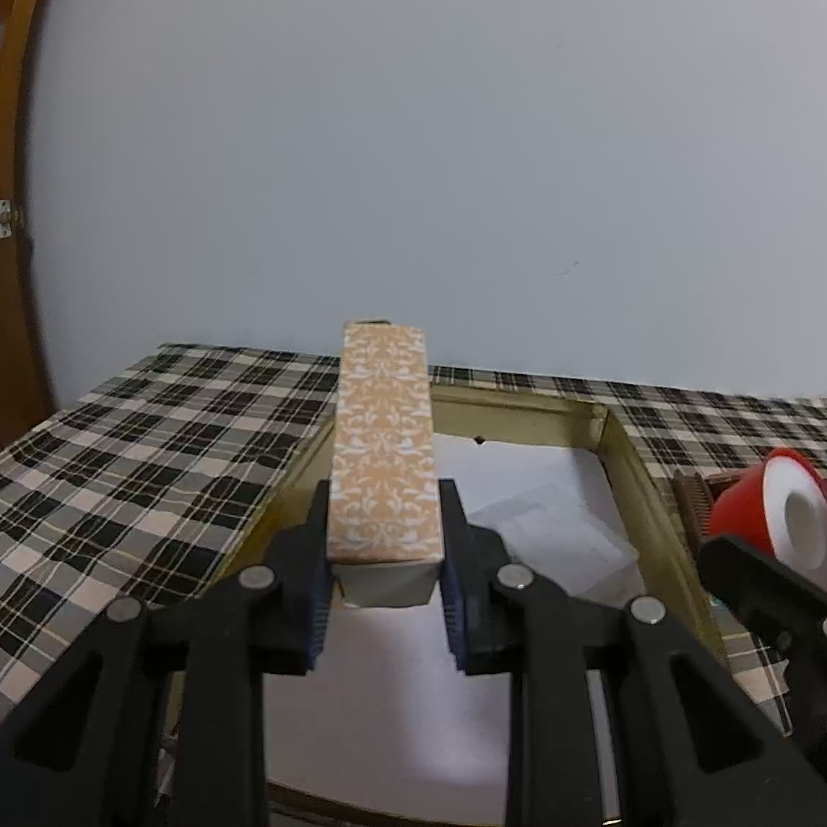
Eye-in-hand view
Input: Estimate the long orange patterned box's real width, not how big it looks in the image. [metres]
Output: 0.024
Input: What's the distance from my viewpoint to the checked cloth at [135, 489]? [metres]
Output: 0.261
